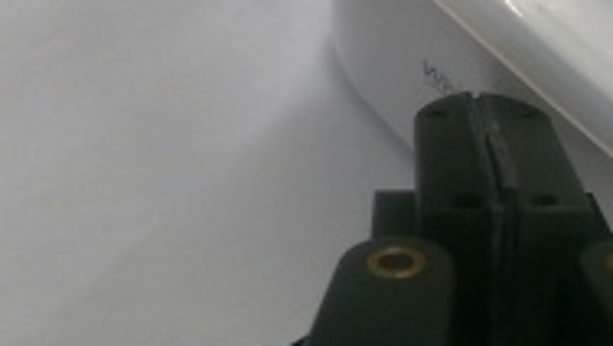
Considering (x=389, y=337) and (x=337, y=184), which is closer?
(x=389, y=337)

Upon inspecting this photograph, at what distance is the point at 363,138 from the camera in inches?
5.83

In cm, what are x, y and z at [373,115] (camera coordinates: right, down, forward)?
(1.5, -1.2, 15.0)

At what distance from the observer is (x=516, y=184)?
87mm

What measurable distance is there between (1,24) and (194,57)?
0.039m

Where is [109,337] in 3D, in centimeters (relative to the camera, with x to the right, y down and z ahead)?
(-3.4, 2.9, 13.1)

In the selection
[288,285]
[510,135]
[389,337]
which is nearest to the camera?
[389,337]

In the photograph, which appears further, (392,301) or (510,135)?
(510,135)

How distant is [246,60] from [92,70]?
0.031m

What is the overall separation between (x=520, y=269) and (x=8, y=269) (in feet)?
0.313

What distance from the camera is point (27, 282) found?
0.135 m

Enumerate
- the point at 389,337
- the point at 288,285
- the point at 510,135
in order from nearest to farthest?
1. the point at 389,337
2. the point at 510,135
3. the point at 288,285

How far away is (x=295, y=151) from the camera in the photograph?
0.146 meters

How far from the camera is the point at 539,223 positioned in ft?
0.265

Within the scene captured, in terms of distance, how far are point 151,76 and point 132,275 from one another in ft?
0.138

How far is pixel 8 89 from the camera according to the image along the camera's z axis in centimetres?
15.1

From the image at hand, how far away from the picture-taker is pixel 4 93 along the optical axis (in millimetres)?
151

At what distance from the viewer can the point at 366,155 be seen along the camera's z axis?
0.146 metres

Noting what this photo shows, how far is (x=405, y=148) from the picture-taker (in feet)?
0.480

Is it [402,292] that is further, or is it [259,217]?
[259,217]

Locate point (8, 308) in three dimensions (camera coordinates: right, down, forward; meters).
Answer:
(-0.051, 0.024, 0.134)

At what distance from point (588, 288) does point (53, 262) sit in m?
0.100

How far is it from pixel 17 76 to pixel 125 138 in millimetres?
26
